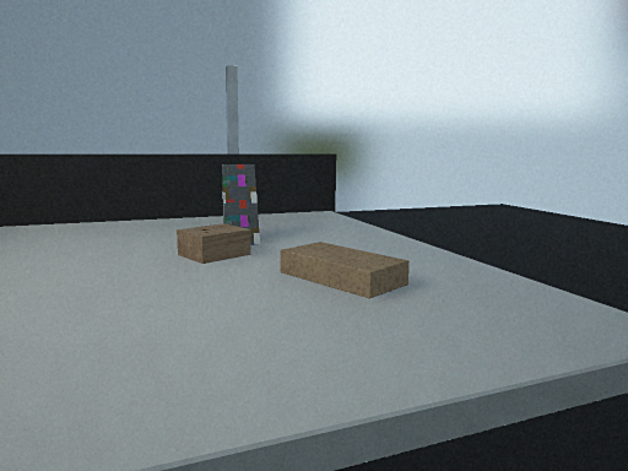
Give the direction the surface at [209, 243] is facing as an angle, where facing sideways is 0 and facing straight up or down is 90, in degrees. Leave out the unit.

0

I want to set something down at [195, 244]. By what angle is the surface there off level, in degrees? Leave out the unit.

90

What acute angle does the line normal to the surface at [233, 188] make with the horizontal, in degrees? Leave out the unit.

31

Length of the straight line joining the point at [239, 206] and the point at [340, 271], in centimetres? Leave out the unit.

29.4

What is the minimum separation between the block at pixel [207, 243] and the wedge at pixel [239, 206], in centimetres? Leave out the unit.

0.7

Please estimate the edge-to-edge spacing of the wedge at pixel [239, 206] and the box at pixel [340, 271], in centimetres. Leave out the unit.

14.1

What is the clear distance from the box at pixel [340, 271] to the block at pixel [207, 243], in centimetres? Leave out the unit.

9.9

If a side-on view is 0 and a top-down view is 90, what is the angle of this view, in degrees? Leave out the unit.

11

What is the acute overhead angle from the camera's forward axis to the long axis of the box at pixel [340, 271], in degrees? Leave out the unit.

46

